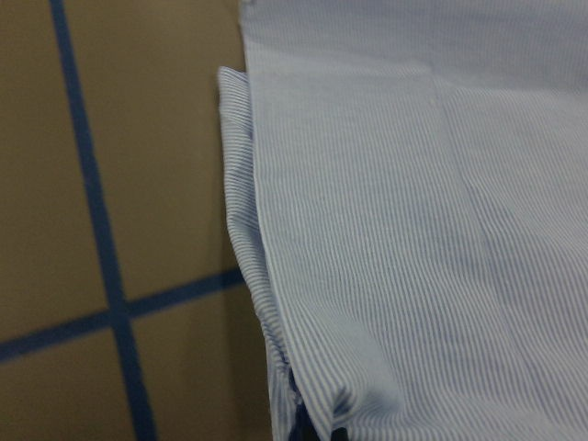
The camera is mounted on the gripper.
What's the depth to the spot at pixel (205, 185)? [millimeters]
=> 256
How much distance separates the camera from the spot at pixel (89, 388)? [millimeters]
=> 208
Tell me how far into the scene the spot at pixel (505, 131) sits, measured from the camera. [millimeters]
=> 291
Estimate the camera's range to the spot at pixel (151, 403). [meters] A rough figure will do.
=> 0.21
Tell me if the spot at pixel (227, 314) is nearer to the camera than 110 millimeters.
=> No
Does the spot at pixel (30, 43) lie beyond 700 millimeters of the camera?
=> No
